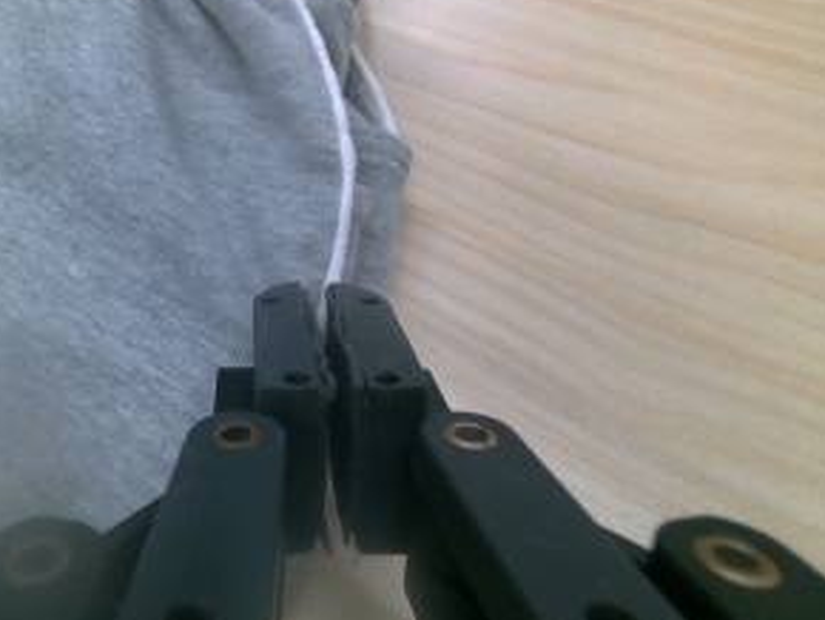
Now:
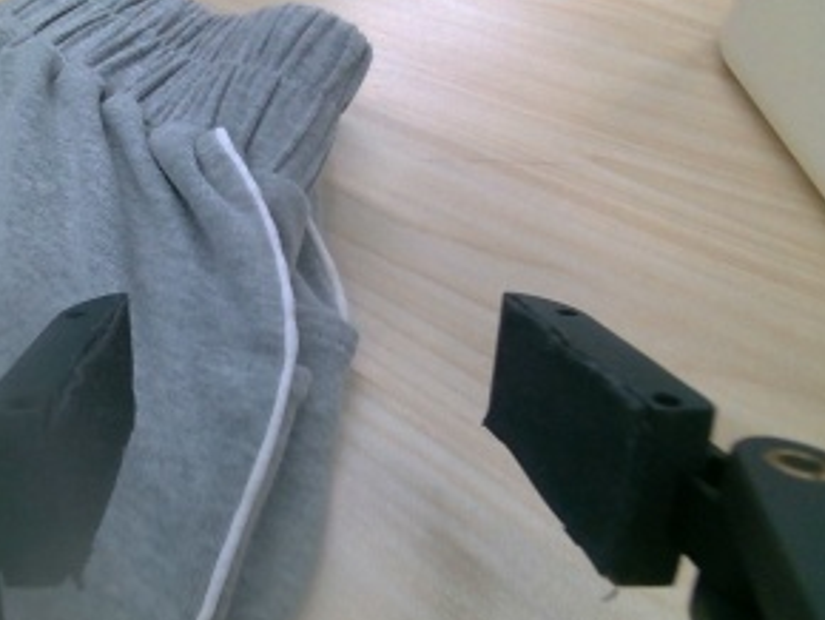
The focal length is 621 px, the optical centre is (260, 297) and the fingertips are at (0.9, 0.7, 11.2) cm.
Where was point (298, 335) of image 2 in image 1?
[354, 151]
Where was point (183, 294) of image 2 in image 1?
[226, 120]
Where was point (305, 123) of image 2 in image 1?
out of view
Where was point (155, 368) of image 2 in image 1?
[200, 196]
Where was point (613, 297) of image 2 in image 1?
[689, 116]
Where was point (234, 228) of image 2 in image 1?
[276, 39]
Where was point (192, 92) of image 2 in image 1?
out of view
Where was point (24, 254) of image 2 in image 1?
[39, 79]
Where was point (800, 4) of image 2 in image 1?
out of view
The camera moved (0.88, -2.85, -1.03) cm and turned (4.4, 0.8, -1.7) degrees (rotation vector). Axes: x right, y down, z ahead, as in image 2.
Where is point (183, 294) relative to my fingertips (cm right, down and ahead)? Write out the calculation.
Same point in image 1: (226, 120)
Lens distortion: small
Corrected for the turn = (226, 120) rotated by (-4.4, -0.8, 1.7) degrees = (222, 169)
Parallax in y = 169 − 294 = -125 px
Pixels from centre = 169 − 297 = -128 px
Depth = (focal length × move down − pixels from centre × move ahead) / parallax = (621 × (-2.85) − (-128) × (-1.03)) / (-125) = (-1769.85 − 131.84) / (-125) = -1901.69 / (-125) = 15.2 cm
Right of the camera = (x − centre x) × depth / focal length = (183 − 260) × 15.2 / 621 = -1.9 cm
Down from the camera = (y − centre y) × depth / focal length = (294 − 297) × 15.2 / 621 = -0.1 cm
Offset = (right, down, depth) − fingertips = (-1.9, -0.1, 15.2) − (0.9, 0.7, 11.2) = (-2.8, -0.8, 4.0) cm
Between the fingers? no
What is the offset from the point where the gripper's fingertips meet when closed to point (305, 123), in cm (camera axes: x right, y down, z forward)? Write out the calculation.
Same point in image 1: out of view, so can't triangulate
Estimated depth ≈ 16.8 cm
Right of the camera = (x − centre x) × depth / focal length = (305 − 260) × 16.8 / 621 = 1.2 cm
Down from the camera = (y − centre y) × depth / focal length = (123 − 297) × 16.8 / 621 = -4.7 cm
Offset = (right, down, depth) − fingertips = (1.2, -4.7, 16.8) − (0.9, 0.7, 11.2) = (0.3, -5.4, 5.6) cm
Between the fingers? no
